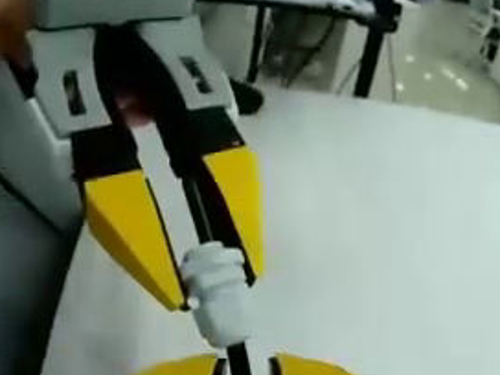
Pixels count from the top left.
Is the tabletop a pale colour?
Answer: Yes, it's whitish.
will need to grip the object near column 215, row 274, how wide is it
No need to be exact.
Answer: 19 mm.
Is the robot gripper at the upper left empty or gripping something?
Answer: It is gripping a pale grey-white part between its jaw tips.
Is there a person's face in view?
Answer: No, none in view.
